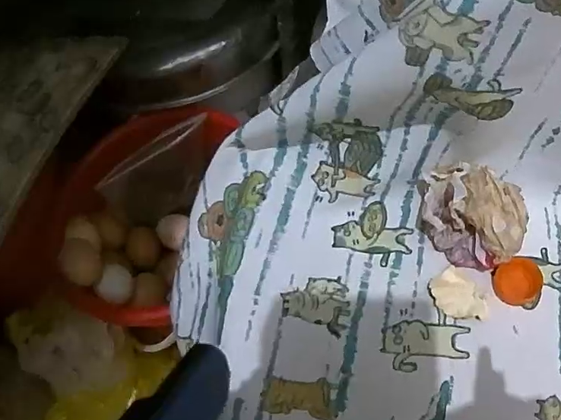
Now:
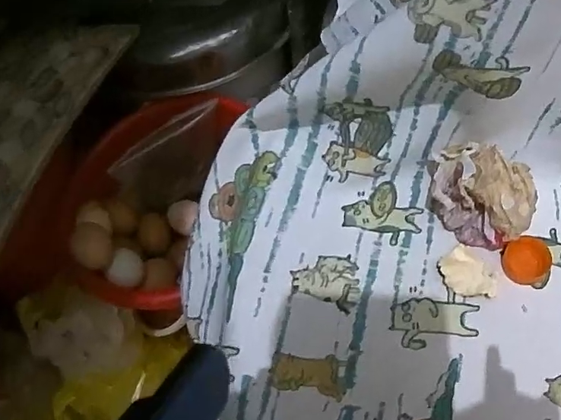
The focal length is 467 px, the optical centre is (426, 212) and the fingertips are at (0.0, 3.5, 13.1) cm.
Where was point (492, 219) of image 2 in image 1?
[482, 241]
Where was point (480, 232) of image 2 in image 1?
[471, 253]
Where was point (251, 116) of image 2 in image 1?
[240, 136]
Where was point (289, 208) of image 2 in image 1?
[279, 229]
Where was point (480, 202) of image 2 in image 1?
[470, 224]
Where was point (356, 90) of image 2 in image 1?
[345, 111]
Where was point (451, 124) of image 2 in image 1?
[442, 143]
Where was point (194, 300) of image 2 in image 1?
[185, 320]
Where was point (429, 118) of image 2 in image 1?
[420, 138]
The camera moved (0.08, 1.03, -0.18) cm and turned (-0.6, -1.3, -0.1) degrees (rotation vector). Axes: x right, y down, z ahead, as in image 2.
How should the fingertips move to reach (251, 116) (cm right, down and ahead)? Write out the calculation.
Same point in image 1: (240, 136)
Lens distortion: too large to triangulate
Depth: about 27.8 cm
Right of the camera: about -11.2 cm
Down from the camera: about -6.1 cm
From the fingertips = (right, down, depth) - fingertips = (-11.2, -6.1, 27.8) - (0.0, 3.5, 13.1) = (-11.2, -9.6, 14.7) cm
Would closing now pinch that exact spot? no
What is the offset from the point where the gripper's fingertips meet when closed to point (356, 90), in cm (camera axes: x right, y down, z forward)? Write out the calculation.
Same point in image 1: (345, 111)
Lens distortion: too large to triangulate
Depth: about 25.4 cm
Right of the camera: about -4.0 cm
Down from the camera: about -6.9 cm
From the fingertips = (right, down, depth) - fingertips = (-4.0, -6.9, 25.4) - (0.0, 3.5, 13.1) = (-4.0, -10.4, 12.3) cm
Would closing now pinch that exact spot? no
